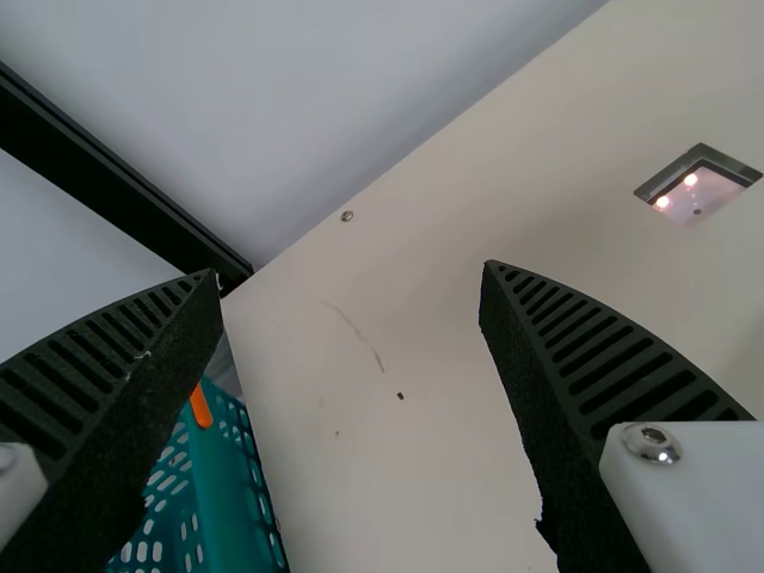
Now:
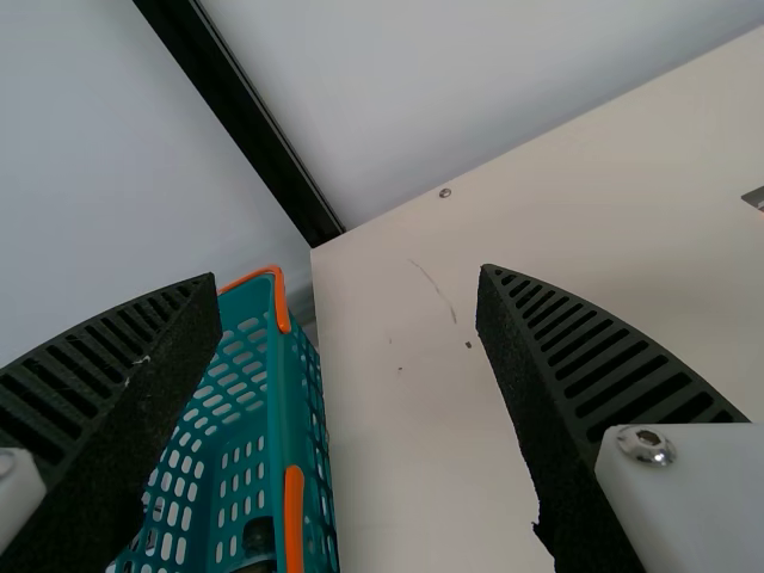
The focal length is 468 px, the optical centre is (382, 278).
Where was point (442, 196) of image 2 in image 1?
[344, 220]
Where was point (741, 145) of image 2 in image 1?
[625, 129]
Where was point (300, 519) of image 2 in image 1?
out of view
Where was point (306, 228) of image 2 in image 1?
hidden
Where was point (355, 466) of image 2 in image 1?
[313, 551]
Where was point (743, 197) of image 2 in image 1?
[635, 192]
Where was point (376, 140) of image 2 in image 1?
[261, 171]
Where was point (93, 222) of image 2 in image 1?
out of view
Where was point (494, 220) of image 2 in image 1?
[402, 243]
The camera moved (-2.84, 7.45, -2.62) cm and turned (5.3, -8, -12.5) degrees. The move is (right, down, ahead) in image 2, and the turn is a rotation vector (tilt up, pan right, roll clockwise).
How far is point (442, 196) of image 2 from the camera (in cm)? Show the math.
Match in image 1: (344, 220)
Lens distortion: small
Corrected for the turn = (344, 220) rotated by (-5.3, 8, 12.5) degrees = (418, 264)
Shift in y = 264 − 196 = 68 px
Pixels from centre = 264 − 278 = -14 px
Depth = (focal length × move down − pixels from centre × move ahead) / shift = (468 × 7.45 − (-14) × (-2.62)) / 68 = (3486.6 − 36.68) / 68 = 3449.92 / 68 = 50.7 cm
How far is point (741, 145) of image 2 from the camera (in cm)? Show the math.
Match in image 1: (625, 129)
Lens distortion: small
Corrected for the turn = (625, 129) rotated by (-5.3, 8, 12.5) degrees = (733, 231)
Shift in y = 231 − 145 = 86 px
Pixels from centre = 231 − 278 = -47 px
Depth = (focal length × move down − pixels from centre × move ahead) / shift = (468 × 7.45 − (-47) × (-2.62)) / 86 = (3486.6 − 123.14) / 86 = 3363.46 / 86 = 39.1 cm
